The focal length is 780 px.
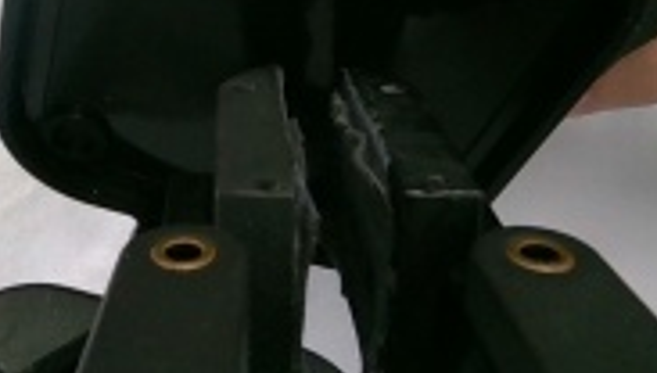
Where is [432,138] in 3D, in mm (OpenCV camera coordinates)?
(10, -5, 83)

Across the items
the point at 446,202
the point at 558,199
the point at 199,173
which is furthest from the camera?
the point at 558,199

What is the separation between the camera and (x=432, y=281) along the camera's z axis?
0.263 feet

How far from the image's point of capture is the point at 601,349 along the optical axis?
65 millimetres

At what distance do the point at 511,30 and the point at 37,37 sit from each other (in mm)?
60

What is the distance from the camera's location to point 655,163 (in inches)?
11.52

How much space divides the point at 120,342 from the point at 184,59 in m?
0.038

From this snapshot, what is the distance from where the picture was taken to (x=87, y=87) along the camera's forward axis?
0.338 ft

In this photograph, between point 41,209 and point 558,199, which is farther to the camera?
point 558,199

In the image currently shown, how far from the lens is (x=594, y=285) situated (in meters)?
0.073

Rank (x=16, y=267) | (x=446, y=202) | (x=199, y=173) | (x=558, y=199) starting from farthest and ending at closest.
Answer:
(x=558, y=199), (x=16, y=267), (x=199, y=173), (x=446, y=202)

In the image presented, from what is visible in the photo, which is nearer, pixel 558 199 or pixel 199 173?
pixel 199 173

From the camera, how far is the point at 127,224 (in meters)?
0.215

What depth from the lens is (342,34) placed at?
0.084m

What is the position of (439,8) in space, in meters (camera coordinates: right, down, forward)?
(0.013, -0.022, 0.095)

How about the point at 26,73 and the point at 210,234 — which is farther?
the point at 26,73

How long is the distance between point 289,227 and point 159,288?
1.5 centimetres

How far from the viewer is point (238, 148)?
0.081m

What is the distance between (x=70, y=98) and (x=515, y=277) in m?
0.064

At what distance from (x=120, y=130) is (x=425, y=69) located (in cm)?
3.8

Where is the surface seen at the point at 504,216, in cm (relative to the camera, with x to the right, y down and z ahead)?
(5.5, 0.9, 25.9)

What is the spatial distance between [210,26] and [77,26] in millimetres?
19

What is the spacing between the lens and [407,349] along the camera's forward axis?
8.4 cm
